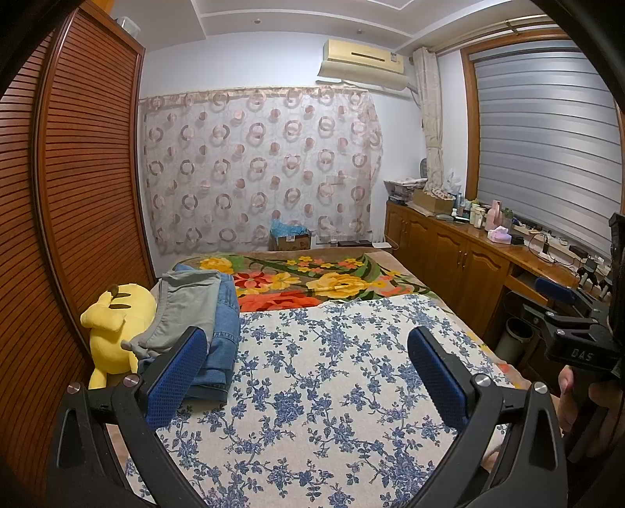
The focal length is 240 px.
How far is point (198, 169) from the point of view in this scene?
6.221ft

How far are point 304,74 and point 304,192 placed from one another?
3.824 feet

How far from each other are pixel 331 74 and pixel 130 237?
6.744 feet

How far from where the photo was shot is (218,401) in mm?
321

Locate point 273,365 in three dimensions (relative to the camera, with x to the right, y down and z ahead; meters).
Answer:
(-0.060, 0.187, 0.409)

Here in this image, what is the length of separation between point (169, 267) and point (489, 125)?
10.626 feet

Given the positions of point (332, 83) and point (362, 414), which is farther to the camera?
point (332, 83)

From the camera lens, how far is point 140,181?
1.815 metres

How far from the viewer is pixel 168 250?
6.939 ft

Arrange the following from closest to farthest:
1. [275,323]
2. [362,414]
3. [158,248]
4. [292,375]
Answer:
[362,414], [292,375], [275,323], [158,248]

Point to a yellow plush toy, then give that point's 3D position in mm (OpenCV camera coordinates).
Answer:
(113, 332), at (-539, 195, 496)

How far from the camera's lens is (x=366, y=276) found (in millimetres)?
1331

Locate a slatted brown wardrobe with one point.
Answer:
(70, 195)

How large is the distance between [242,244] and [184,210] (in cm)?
65.6

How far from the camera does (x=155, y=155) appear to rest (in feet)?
5.756

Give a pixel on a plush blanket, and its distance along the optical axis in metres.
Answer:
(312,281), 1.268 metres

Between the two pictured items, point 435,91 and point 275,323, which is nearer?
point 275,323

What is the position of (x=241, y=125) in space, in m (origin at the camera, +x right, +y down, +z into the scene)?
(-0.571, -1.207, 1.832)

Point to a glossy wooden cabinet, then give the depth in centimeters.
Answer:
(457, 257), 146.0 centimeters

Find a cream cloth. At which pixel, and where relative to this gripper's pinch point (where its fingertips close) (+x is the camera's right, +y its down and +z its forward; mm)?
(332, 371), offset (47, 159, 269)

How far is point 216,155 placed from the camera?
1883mm

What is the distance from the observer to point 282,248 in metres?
2.019
